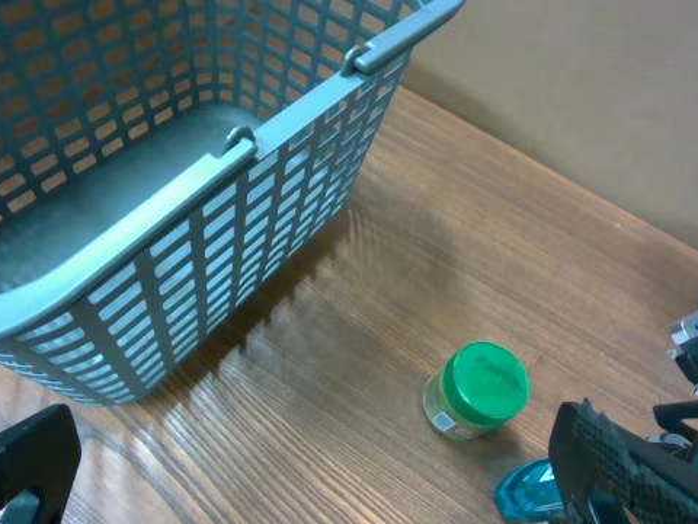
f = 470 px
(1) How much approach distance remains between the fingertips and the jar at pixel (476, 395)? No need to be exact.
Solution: Approximately 22 cm.
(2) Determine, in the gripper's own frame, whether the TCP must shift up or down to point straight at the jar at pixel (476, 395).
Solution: Down.
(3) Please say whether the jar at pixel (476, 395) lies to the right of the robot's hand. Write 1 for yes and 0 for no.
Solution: 1
